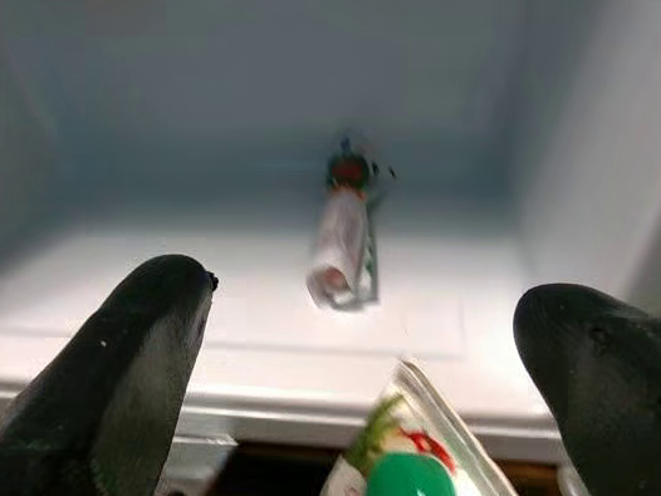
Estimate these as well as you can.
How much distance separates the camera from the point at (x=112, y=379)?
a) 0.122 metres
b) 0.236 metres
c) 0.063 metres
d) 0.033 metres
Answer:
c
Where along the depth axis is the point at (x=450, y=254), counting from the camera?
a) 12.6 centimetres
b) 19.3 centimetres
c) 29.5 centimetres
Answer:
c
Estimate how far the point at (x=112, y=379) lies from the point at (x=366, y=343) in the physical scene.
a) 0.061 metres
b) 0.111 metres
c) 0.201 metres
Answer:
c
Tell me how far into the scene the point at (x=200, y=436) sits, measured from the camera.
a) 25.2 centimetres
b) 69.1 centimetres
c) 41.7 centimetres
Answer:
a
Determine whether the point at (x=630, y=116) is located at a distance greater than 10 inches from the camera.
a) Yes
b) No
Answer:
b
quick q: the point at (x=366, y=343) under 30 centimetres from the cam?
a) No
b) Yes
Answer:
b
